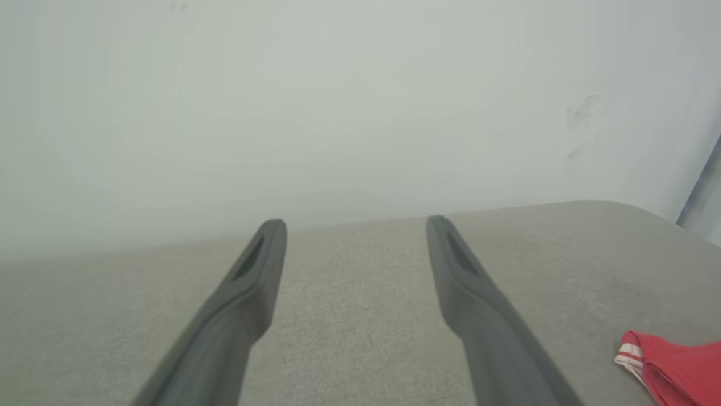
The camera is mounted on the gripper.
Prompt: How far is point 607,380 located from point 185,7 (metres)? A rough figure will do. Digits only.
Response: 0.61

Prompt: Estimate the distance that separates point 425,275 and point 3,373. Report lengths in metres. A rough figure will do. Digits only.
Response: 0.35

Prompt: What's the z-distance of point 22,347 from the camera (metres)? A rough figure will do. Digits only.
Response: 0.27

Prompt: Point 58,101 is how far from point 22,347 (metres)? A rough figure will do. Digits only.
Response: 0.34

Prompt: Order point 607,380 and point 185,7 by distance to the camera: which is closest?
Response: point 607,380

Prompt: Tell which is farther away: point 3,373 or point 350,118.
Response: point 350,118

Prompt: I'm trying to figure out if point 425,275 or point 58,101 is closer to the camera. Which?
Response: point 425,275

